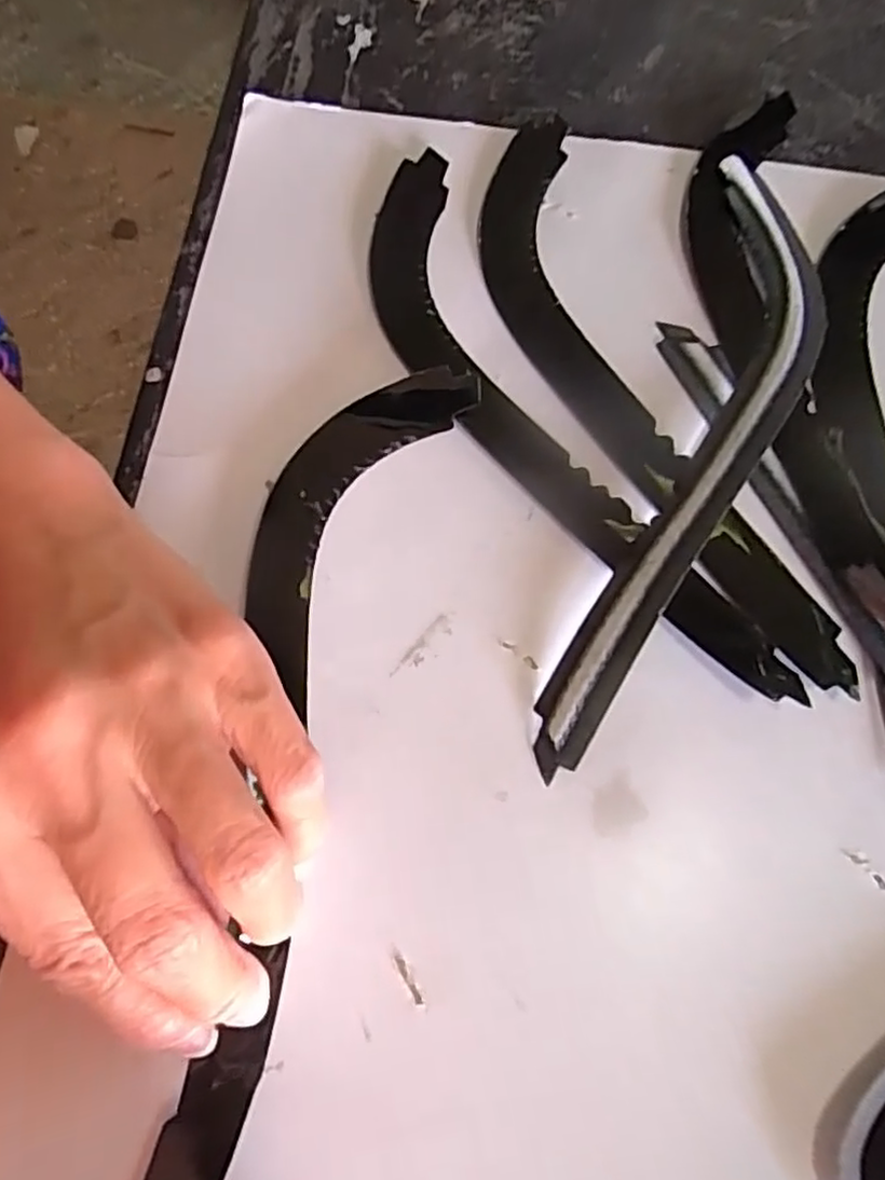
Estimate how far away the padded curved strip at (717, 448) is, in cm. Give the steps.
Opposite edges: (753, 171), (547, 781)
True size: about 19.0 cm
Size in pixels = sqrt((753 - 547)^2 + (781 - 171)^2) = 644 px
Focal length: about 720 px
Distance = focal length * true size / size in pixels = 720 * 19.0 / 644 = 21.2 cm
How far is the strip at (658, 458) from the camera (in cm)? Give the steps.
Opposite edges: (521, 127), (828, 689)
True size: about 19.5 cm
Size in pixels = sqrt((828 - 521)^2 + (689 - 127)^2) = 640 px
Distance = focal length * true size / size in pixels = 720 * 19.5 / 640 = 21.9 cm
